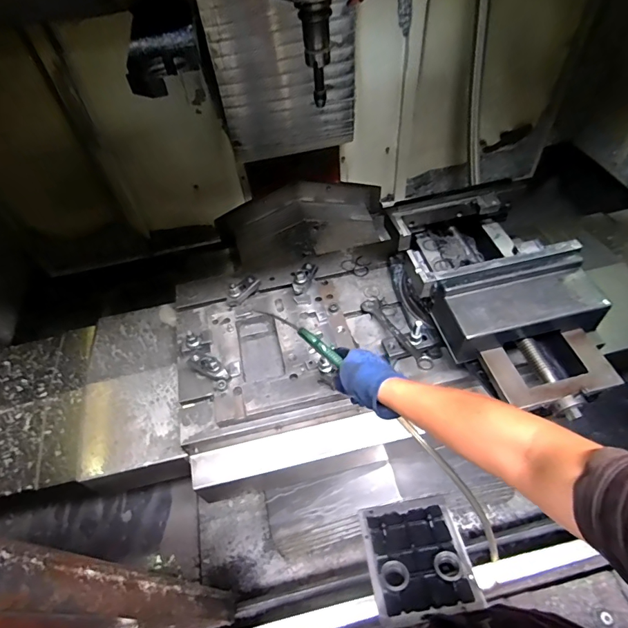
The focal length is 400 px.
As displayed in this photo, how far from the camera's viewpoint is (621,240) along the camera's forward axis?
3.844 feet

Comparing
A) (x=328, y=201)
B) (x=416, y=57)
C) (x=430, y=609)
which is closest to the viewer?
(x=430, y=609)

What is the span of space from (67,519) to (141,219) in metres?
1.057

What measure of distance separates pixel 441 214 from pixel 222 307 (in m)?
0.576

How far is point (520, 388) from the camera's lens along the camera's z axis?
27.97 inches

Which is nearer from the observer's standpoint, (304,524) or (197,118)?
(304,524)

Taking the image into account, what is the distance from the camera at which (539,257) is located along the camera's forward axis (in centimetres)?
78.6

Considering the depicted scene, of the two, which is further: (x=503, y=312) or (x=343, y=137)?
(x=343, y=137)

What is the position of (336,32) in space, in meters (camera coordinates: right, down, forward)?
(0.062, -0.765, 1.170)

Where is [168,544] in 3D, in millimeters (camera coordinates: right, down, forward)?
(-416, 659, 1086)

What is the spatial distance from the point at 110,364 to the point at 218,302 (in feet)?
1.046

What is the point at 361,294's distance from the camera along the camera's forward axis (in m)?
1.038

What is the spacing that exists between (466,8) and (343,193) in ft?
2.190

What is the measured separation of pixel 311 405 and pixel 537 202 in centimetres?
148.3

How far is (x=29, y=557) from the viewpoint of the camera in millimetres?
313

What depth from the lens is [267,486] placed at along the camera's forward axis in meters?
1.015

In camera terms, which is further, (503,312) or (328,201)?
(328,201)

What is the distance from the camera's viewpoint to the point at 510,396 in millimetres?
708

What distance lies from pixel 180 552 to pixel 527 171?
190.7 centimetres

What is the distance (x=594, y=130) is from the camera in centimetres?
149.4

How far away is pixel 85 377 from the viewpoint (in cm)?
100.1

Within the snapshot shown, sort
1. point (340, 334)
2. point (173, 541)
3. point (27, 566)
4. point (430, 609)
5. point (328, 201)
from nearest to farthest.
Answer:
point (27, 566) → point (430, 609) → point (340, 334) → point (173, 541) → point (328, 201)

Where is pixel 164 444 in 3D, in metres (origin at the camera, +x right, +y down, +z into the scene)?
(-0.339, 0.298, 0.880)
